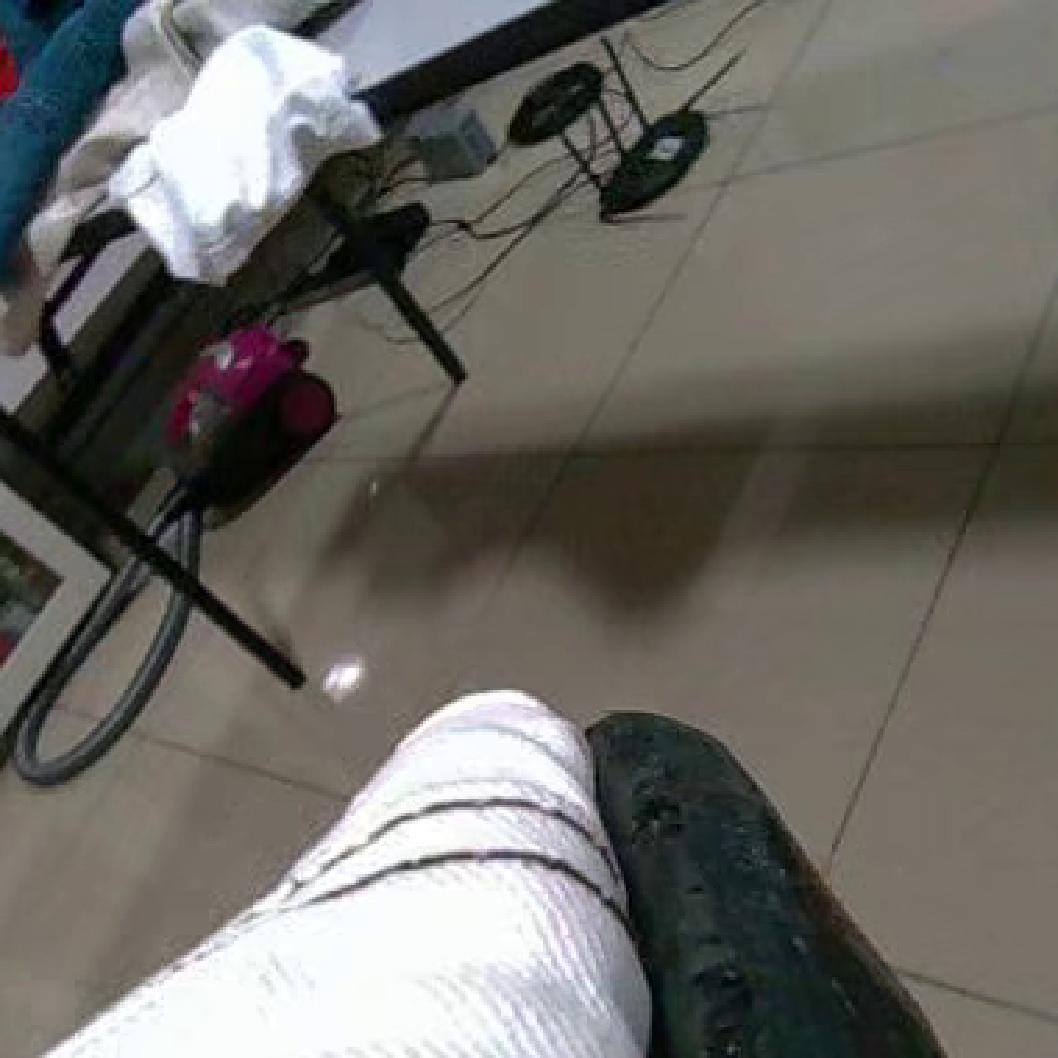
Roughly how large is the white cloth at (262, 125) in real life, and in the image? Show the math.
Actual span ≈ 14.7 cm
Endpoints: (144, 234), (336, 57)
Span in pixels = √((336 − 144)² + (234 − 57)²) = 261 px
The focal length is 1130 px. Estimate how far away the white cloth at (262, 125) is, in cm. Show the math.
Distance = focal length × actual span / span in pixels = 1130 × 14.7 / 261 = 63.6 cm
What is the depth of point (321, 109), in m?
0.589
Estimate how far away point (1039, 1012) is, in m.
0.772
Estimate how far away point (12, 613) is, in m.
1.711
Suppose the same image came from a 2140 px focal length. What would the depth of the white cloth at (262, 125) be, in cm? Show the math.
Distance = focal length × actual span / span in pixels = 2140 × 14.7 / 261 = 120.5 cm
